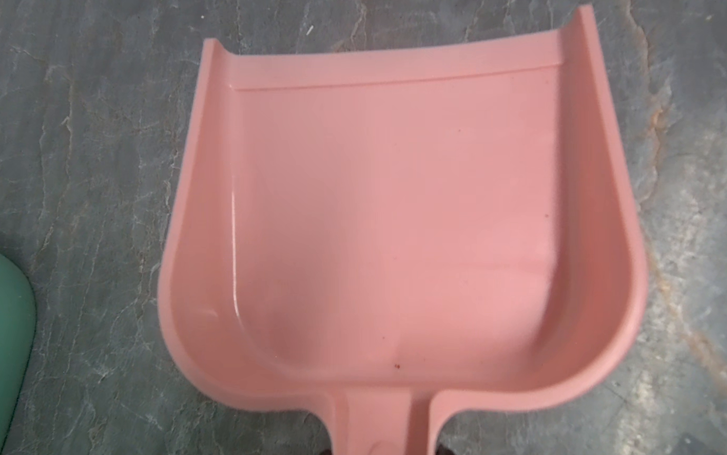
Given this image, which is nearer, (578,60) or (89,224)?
(578,60)

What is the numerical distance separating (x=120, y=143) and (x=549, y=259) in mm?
238

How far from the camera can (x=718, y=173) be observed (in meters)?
0.13

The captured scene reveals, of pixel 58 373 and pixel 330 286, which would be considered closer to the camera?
pixel 330 286

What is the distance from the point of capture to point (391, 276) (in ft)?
0.42

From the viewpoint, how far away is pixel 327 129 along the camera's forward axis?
0.14m

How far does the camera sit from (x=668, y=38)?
0.15 meters

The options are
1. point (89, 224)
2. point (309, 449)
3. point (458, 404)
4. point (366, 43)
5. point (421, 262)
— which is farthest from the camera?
point (89, 224)

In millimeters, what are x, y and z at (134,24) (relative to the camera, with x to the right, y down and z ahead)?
(-141, -116, 242)

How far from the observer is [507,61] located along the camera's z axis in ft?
0.45

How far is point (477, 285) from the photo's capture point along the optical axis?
120 millimetres

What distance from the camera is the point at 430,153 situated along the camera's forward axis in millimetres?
136

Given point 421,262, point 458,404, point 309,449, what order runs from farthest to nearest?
point 309,449 → point 421,262 → point 458,404

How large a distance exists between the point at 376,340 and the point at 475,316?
35 millimetres

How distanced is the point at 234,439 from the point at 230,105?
0.454 feet

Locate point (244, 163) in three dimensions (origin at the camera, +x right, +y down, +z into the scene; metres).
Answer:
(-0.046, -0.023, 0.146)

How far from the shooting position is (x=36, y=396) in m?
0.20

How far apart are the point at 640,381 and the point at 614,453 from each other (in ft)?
0.09

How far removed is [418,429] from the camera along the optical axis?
3.21 inches

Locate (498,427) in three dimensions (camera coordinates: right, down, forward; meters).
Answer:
(0.054, 0.075, 0.132)

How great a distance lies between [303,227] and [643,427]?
0.14m

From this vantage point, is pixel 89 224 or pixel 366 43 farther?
pixel 89 224

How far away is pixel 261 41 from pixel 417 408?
19.8 centimetres
